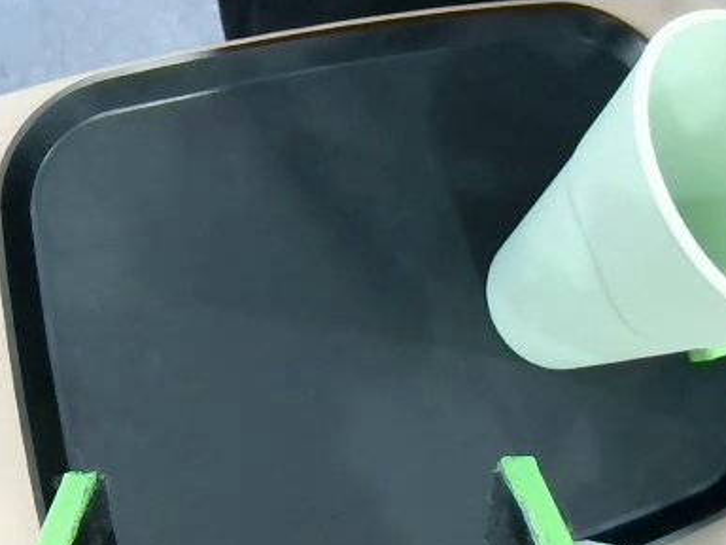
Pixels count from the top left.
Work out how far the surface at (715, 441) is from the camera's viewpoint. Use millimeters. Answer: The camera is 298 millimeters from the surface at (715, 441).
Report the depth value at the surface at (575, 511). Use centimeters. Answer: Somewhere near 28 centimeters.
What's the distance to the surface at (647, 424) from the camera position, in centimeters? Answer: Maybe 30 centimeters.
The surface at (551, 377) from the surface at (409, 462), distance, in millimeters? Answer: Approximately 74 millimeters.
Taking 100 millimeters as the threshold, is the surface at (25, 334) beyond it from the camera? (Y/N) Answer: Y
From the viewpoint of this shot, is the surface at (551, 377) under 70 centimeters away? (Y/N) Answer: Y
